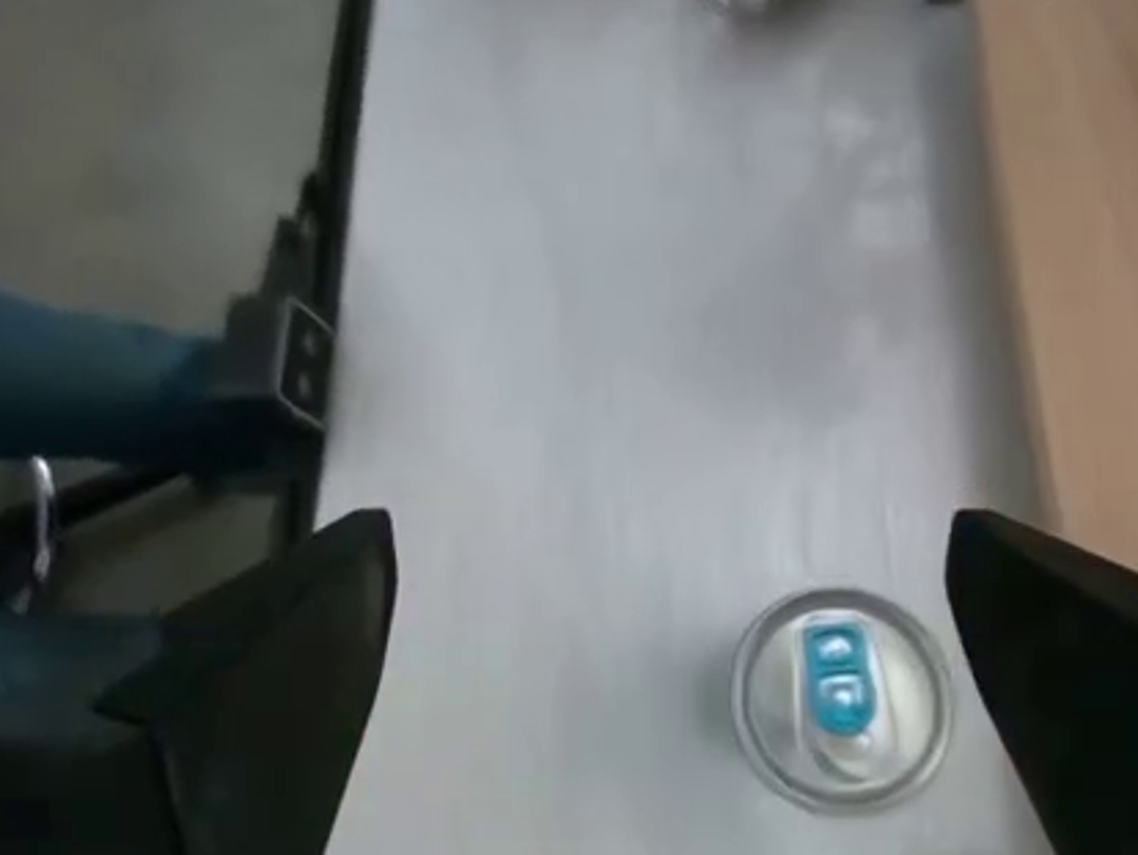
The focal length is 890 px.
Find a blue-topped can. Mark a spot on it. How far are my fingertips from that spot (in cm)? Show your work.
Where the fingertips would meet: at (684, 563), depth ≈ 10.9 cm
Blue-topped can: at (839, 669), depth ≈ 20.8 cm
Forward = object depth - fingertip depth = 20.8 - 10.9 = 9.9 cm
Right of the fingertips ≈ 4.6 cm
Down from the fingertips ≈ 4.2 cm
Total distance = √(forward² + right² + down²) = √(9.9² + 4.6² + 4.2²) = 11.7 cm
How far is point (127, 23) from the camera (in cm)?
148.3
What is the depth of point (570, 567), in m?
0.356
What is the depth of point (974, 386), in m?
0.361
